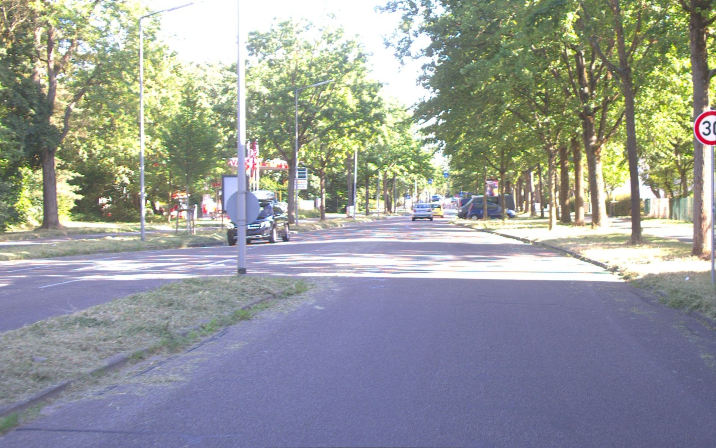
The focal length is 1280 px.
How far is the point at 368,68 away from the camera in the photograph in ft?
260

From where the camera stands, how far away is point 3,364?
10606mm

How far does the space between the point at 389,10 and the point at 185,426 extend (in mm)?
45034

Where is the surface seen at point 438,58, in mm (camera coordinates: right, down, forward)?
(3427, -6598, 52904)

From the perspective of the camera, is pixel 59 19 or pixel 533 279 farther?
pixel 59 19

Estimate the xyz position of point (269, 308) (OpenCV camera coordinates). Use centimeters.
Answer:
(-118, 120, 1735)

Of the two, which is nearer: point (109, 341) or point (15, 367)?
point (15, 367)

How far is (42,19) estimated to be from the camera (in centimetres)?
5698

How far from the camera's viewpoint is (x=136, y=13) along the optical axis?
54.6 m

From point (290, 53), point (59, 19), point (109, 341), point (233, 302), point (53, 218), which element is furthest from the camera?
point (290, 53)

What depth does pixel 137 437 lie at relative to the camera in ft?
26.9

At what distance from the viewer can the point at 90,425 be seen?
8.65m

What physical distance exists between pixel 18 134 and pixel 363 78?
101 feet

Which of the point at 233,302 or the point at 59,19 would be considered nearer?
the point at 233,302

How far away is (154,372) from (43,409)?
215cm

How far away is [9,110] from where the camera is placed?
5436cm

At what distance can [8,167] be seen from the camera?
5267cm

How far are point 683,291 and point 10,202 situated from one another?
3917cm

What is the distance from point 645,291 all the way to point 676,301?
196 cm

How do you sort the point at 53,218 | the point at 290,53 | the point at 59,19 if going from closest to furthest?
1. the point at 59,19
2. the point at 53,218
3. the point at 290,53

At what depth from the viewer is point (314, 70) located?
255ft

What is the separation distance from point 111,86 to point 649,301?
127ft

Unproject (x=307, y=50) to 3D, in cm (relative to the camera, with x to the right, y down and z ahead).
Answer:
(-297, -1036, 7882)
